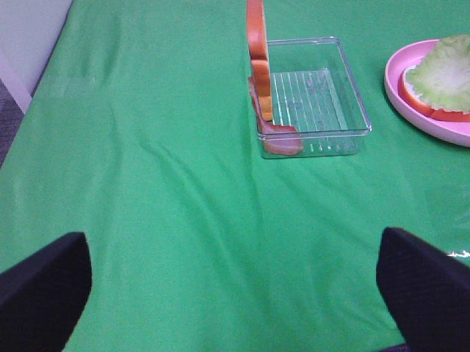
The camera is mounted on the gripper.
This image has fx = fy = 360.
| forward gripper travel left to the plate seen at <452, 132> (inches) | 12.3 |
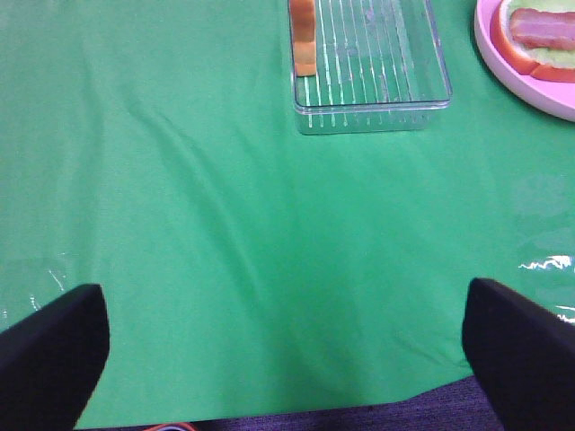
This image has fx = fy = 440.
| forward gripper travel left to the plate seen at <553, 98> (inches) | 11.4 |
